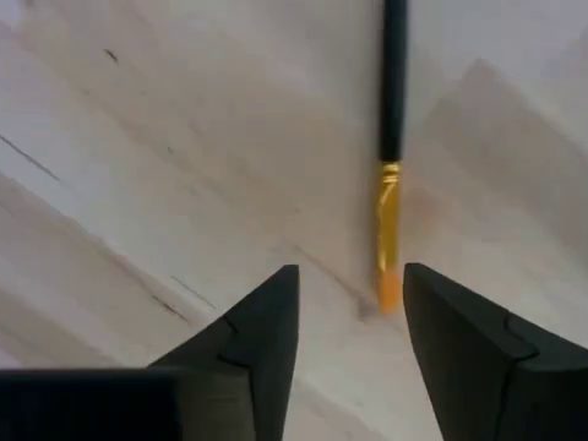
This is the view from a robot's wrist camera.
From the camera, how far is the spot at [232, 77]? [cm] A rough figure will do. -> 13 centimetres
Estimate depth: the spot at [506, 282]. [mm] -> 141 millimetres
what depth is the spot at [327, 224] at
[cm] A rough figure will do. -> 14 centimetres
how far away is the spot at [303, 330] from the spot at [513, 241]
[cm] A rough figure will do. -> 8 centimetres
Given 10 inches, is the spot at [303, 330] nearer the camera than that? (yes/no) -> yes
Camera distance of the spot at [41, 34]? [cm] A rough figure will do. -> 13 centimetres
